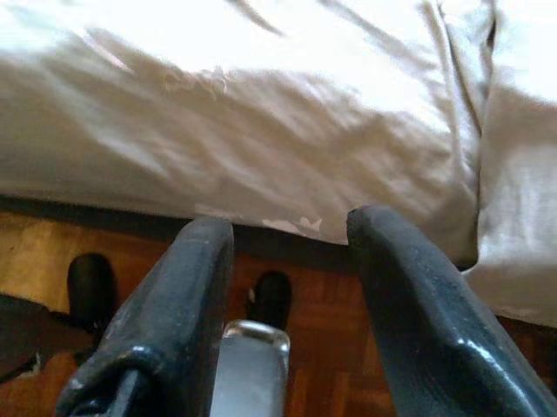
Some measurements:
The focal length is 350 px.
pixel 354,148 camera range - 251 millimetres
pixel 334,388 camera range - 668 millimetres
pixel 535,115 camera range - 199 millimetres
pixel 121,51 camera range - 225 millimetres
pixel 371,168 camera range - 258 millimetres
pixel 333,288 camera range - 683 millimetres
